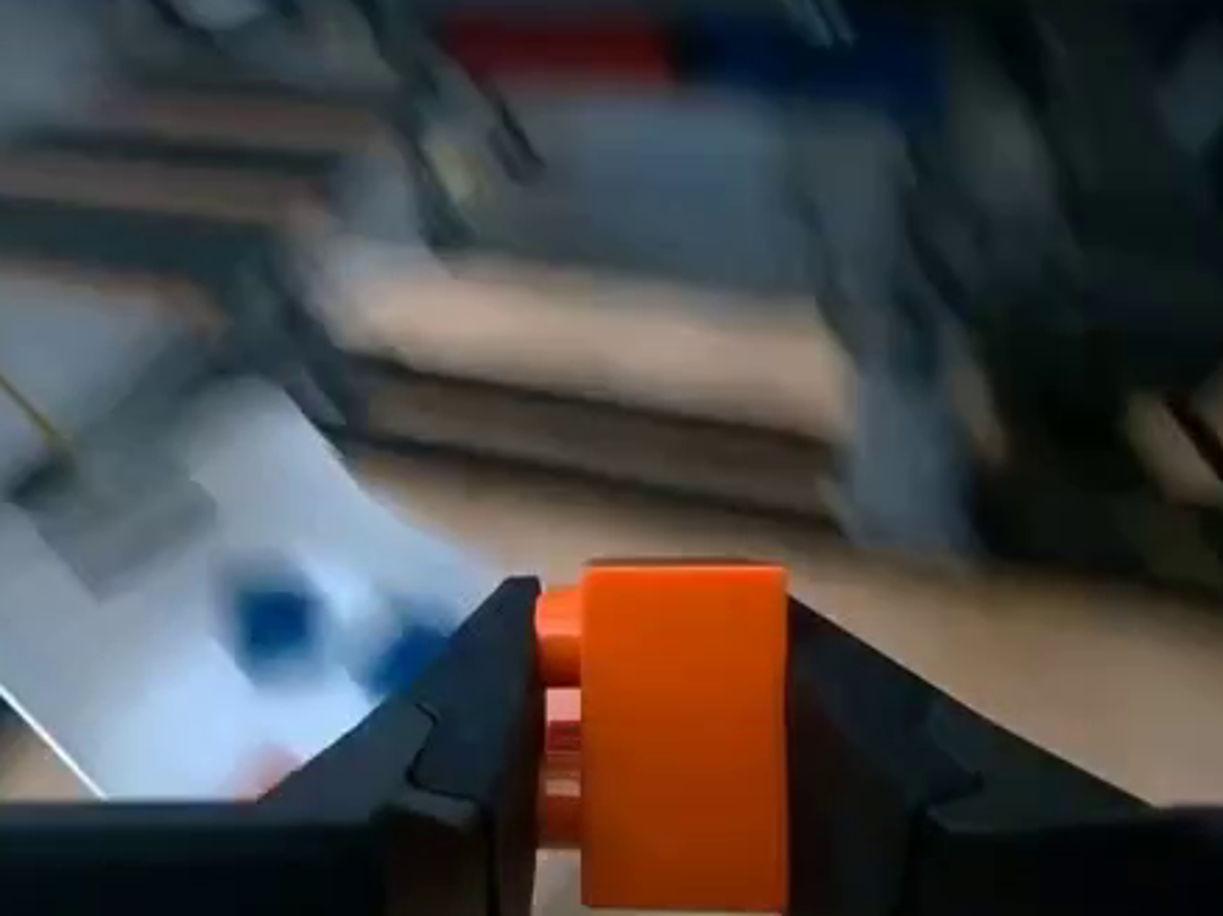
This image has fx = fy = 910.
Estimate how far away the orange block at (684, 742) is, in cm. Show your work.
Physical span: about 3.1 cm
Edges: (684, 565), (684, 909)
Span in pixels = 909 - 565 = 344 px
Depth = focal length * physical span / span in pixels = 910 * 3.1 / 344 = 8.2 cm
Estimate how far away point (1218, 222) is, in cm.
30.9
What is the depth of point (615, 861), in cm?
8.3
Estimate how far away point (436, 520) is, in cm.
42.5
